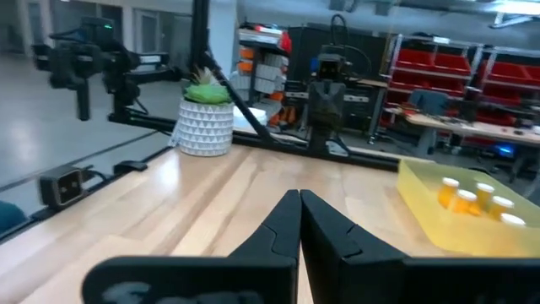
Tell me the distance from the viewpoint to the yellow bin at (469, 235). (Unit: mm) 402 millimeters.
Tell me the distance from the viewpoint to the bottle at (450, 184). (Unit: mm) 526 millimeters.
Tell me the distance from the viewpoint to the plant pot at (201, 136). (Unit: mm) 632 millimeters.
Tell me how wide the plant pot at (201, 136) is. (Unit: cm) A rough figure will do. 14 centimeters
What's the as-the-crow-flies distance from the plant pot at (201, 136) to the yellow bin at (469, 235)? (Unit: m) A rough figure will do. I get 0.54 meters.
